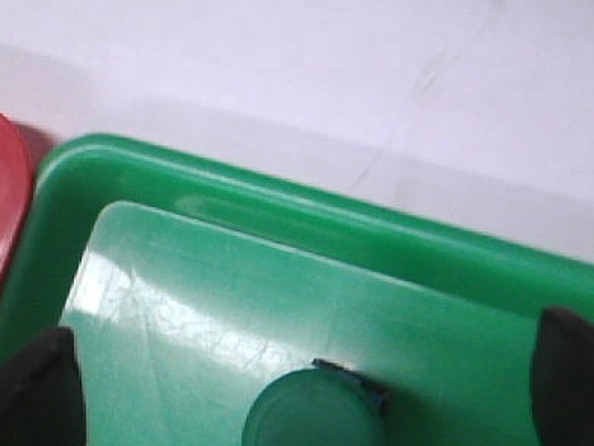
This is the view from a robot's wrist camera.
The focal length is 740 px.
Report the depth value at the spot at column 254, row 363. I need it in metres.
Around 0.281 m.
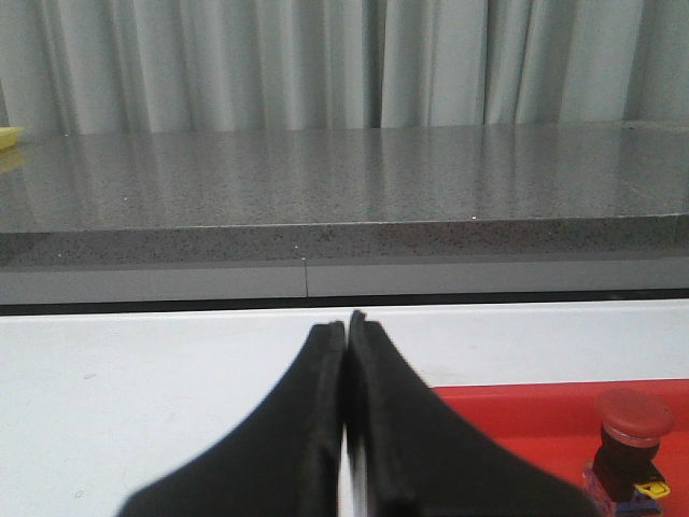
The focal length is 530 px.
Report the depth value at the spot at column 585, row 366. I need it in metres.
Around 0.464 m.
